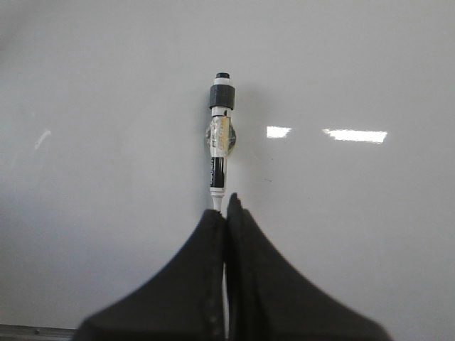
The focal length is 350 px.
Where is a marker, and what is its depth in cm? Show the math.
Pixel: (220, 131)
Edge pixels: (219, 73), (222, 197)
Size in pixels = √((222 − 219)² + (197 − 73)²) = 124 px
Physical size ≈ 11.8 cm
Distance from the camera = focal length × physical size / size in pixels = 350 × 11.8 / 124 = 33.3 cm
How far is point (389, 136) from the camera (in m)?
0.346
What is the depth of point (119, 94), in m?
0.355
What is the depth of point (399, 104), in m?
0.346
